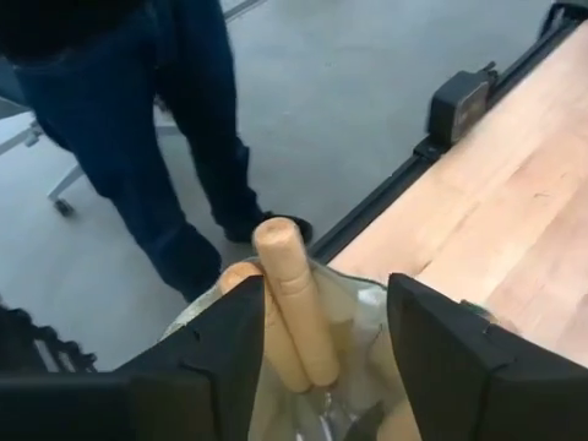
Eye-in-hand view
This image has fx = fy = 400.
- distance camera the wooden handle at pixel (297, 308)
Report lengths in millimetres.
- roughly 143 mm
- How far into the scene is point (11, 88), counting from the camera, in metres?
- roughly 1.109 m
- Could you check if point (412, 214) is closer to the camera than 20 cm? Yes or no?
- no
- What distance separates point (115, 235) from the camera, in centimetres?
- roughly 138.9 cm
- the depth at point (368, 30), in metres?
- roughly 1.944 m
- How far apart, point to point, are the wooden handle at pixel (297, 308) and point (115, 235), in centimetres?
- roughly 139.6 cm
